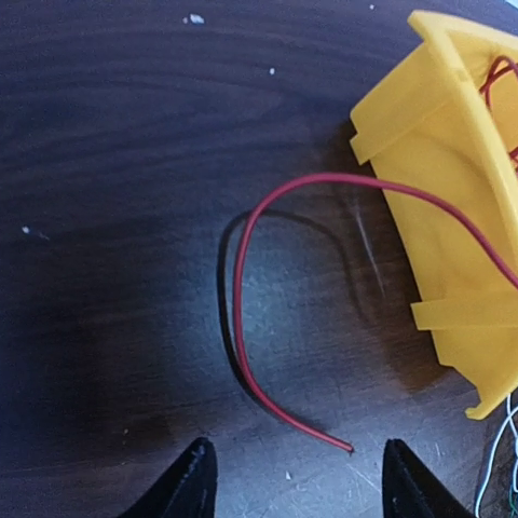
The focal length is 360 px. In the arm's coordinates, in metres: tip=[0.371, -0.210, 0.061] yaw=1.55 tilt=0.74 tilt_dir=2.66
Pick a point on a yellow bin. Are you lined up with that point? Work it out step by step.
Yellow bin: at (428, 135)
Going straight down, the gripper lands at: (250, 424)
Gap right in the picture ≈ 0.060 m
Gap up in the picture ≈ 0.118 m
Picture right, in the arm's axes = (cos(yaw), sin(yaw)) = (cos(1.55), sin(1.55)) = (0.021, 1.000)
Picture up, in the arm's axes = (-sin(yaw), cos(yaw)) = (-1.000, 0.021)
Move = gap right · picture right + gap up · picture up = 0.060 · (0.021, 1.000) + 0.118 · (-1.000, 0.021) = (-0.117, 0.062) m
New position = tip + move = (0.371, -0.210) + (-0.117, 0.062) = (0.254, -0.148) m
Distance to move = √((-0.117)² + 0.062²) = 0.132 m
Lined up (within 0.02 m)? 0.132 ≥ 0.02, so no
